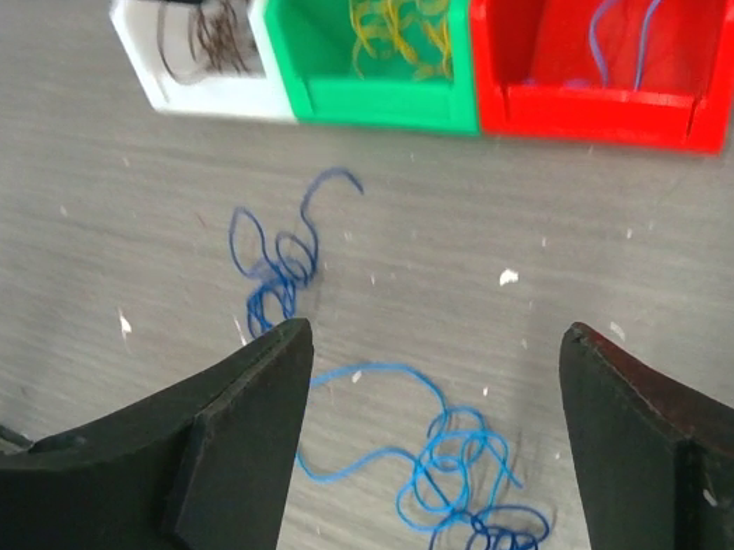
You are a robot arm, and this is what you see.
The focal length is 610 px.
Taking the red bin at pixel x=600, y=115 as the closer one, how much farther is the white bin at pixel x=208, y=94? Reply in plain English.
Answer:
My estimate is 0.122 meters.
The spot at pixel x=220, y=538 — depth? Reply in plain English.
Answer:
Around 0.094 meters.
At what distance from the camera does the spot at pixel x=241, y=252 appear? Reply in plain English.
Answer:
Looks like 0.418 meters.
